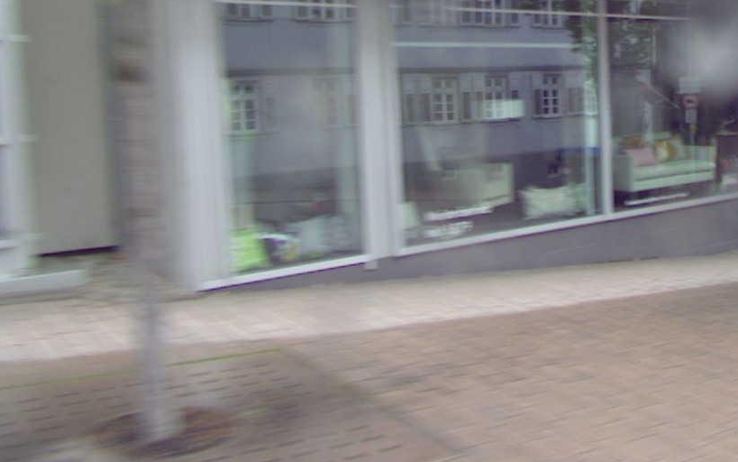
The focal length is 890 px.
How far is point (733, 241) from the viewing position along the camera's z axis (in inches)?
426

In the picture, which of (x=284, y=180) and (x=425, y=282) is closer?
(x=425, y=282)

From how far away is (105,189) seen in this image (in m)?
8.24

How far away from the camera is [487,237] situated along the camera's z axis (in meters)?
8.74

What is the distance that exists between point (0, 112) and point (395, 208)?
315cm

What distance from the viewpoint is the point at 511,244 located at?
8957 mm

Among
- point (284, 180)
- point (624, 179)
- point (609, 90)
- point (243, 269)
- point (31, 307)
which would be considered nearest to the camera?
point (31, 307)

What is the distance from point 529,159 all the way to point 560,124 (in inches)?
119

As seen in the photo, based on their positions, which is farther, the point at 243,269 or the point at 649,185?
the point at 649,185

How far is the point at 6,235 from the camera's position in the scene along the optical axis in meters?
7.03

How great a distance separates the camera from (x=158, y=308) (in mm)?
6763

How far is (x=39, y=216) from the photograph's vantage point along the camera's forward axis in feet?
26.2

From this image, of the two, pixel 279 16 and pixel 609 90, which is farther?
pixel 609 90

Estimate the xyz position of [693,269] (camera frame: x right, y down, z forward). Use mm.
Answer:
(3399, 411, 9033)

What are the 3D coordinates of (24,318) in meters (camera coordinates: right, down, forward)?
(-2.19, 0.54, 6.44)

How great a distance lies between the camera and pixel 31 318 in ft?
21.1

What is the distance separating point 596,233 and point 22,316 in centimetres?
567

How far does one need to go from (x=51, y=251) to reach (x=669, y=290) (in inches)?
209

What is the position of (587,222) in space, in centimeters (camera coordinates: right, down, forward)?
(237, -8, 951)

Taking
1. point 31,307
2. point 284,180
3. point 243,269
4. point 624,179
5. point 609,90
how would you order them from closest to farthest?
1. point 31,307
2. point 243,269
3. point 609,90
4. point 624,179
5. point 284,180

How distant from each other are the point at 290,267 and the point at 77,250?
187 centimetres

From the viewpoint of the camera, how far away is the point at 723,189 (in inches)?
425

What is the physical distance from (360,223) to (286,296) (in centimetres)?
127
